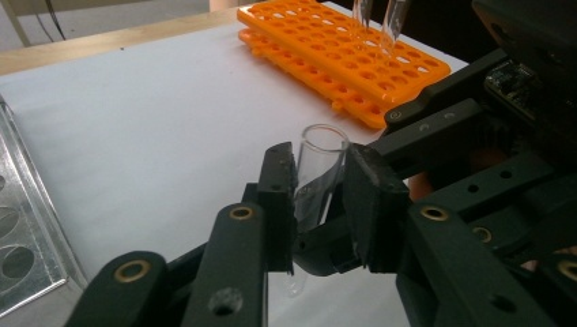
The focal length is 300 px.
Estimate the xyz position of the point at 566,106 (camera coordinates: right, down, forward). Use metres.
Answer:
(0.089, -0.018, 0.093)

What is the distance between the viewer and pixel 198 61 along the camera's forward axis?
364 millimetres

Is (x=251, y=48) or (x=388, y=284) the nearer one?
(x=388, y=284)

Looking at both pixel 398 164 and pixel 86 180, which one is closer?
pixel 398 164

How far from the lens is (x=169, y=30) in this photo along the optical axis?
0.460 m

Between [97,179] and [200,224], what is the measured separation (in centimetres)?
9.3

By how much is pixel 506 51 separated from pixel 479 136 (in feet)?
0.113

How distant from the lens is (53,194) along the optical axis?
21.4cm

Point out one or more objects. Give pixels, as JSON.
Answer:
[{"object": "clear glass tube", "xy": [320, 179]}]

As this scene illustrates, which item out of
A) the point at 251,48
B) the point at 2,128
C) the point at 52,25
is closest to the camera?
the point at 2,128

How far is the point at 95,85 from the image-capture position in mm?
310

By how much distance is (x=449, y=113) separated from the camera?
12.0cm

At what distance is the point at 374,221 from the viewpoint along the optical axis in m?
0.077

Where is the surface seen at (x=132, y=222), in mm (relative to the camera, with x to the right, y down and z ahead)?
(-109, 41, 205)

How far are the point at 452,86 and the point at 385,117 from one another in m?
0.033

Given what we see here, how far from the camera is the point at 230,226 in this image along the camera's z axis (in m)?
0.067

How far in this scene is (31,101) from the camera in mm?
280
